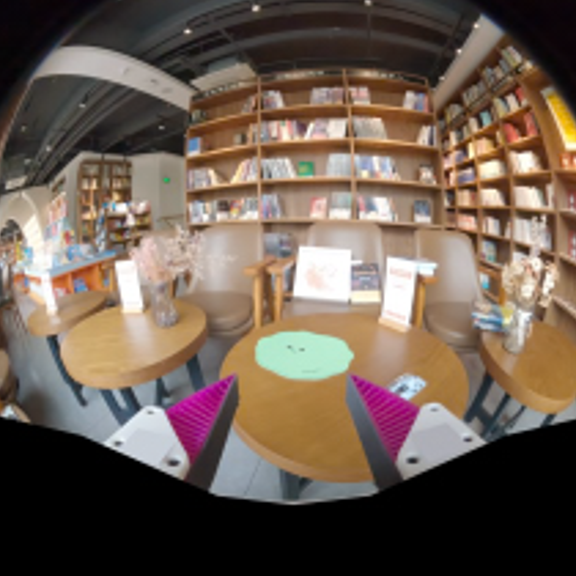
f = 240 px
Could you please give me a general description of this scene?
This looks like a seating area in a bookshop or library café, with round wooden tables and brown chairs. Tall shelves full of books line the walls, and vases of dried flowers stand on some of the tables. Two gripper fingers reach in from the bottom of the view, towards a table with a pale green mat on it.
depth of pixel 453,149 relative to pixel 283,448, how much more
Something like 237.5 cm.
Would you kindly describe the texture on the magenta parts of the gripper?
Parallel ridges
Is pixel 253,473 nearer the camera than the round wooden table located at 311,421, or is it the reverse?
The round wooden table located at 311,421 is closest.
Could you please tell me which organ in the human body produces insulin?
The pancreas
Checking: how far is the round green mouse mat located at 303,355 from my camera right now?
The round green mouse mat located at 303,355 sits about 59.2 cm away.
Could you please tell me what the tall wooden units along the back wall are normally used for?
Storing and displaying books
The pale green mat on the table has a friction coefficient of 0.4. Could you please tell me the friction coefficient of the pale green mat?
0.4
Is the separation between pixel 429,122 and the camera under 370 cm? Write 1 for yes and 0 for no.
1
